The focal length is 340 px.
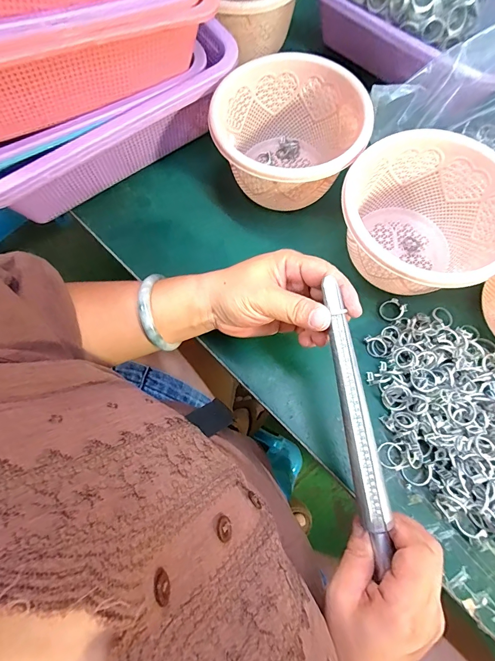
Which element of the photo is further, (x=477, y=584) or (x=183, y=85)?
(x=183, y=85)

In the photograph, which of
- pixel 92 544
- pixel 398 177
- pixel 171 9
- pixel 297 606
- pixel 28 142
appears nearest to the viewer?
pixel 92 544

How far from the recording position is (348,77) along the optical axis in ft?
1.070

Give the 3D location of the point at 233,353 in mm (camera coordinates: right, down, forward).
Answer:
(-14, 23, 336)

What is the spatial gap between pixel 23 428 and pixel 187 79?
33.6 centimetres

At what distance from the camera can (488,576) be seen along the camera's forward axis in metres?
0.275

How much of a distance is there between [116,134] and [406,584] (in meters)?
0.419

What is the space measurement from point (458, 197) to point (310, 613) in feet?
1.210

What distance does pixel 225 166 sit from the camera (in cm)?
38.9

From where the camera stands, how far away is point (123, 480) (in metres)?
0.162

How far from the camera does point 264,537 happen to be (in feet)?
0.653

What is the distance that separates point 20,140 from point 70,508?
1.029 feet

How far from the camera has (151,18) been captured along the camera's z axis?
0.262 m

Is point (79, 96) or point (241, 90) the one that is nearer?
point (79, 96)

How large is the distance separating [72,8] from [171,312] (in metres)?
0.221

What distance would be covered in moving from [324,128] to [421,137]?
0.377 ft

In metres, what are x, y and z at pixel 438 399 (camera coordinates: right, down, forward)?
(0.168, 0.060, 0.297)

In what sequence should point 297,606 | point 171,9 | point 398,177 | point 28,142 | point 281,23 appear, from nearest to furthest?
point 297,606, point 171,9, point 28,142, point 398,177, point 281,23

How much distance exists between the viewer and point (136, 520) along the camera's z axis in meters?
0.150

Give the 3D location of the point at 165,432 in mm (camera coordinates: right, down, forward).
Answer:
(-50, 62, 204)

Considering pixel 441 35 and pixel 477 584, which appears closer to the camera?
pixel 477 584

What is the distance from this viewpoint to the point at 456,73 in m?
0.333

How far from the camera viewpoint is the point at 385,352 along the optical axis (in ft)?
1.065
